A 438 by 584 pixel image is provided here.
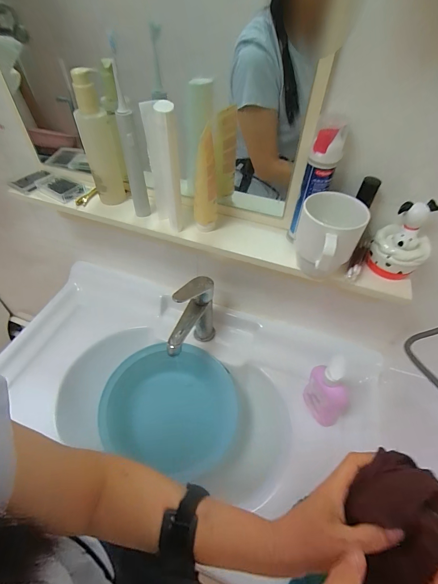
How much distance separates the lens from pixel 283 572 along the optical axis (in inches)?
11.15

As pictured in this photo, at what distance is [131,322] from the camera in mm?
766

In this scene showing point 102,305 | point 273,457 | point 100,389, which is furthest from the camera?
point 102,305

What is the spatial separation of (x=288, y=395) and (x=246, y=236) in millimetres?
367

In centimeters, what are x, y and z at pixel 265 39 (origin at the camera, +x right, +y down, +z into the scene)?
(11.7, -63.7, 74.8)

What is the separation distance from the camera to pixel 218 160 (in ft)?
1.590

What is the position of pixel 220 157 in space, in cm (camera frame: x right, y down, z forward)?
(0.3, -21.8, 48.2)

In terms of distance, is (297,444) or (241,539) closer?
(241,539)

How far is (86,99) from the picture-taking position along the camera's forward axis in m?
0.426

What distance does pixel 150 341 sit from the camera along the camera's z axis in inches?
28.71

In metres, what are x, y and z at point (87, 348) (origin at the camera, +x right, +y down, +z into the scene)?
(-0.327, 0.140, 0.739)

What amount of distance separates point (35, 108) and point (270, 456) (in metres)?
2.702

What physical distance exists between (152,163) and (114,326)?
18.40 inches

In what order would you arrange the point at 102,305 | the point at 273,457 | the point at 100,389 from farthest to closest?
1. the point at 102,305
2. the point at 100,389
3. the point at 273,457

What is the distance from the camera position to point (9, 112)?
1.957 feet

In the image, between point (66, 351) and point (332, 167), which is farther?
point (66, 351)

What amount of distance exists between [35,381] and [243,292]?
0.518m

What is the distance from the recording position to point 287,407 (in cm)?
63.3

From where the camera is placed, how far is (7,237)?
138.1 cm

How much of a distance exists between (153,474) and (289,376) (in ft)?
1.300

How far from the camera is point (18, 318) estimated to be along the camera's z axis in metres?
1.427

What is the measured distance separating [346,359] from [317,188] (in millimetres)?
396

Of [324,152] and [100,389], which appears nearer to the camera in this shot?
[324,152]
